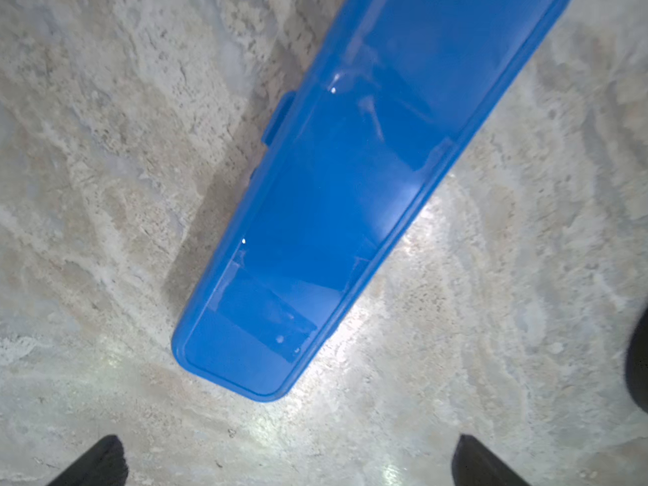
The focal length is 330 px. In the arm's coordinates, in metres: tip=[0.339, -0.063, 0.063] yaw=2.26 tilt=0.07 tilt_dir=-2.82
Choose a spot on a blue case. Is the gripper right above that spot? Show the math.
Blue case: pixel (449, 13)
Spot straight below the gripper: (285, 355)
Error right in the picture ≈ 0.044 m
Error up in the picture ≈ 0.106 m
Picture right, in the arm's axes = (cos(yaw), sin(yaw)) = (cos(2.26), sin(2.26)) = (-0.636, 0.772)
Picture up, in the arm's axes = (-sin(yaw), cos(yaw)) = (-0.772, -0.636)
Move = error right * picture right + error up * picture up = 0.044 * (-0.636, 0.772) + 0.106 * (-0.772, -0.636) = (-0.110, -0.033) m
New position = tip + move = (0.339, -0.063) + (-0.110, -0.033) = (0.229, -0.096) m
Distance to move = sqrt((-0.110)^2 + (-0.033)^2) = 0.115 m
Lined up (within 0.02 m)? 0.115 >= 0.02, so no
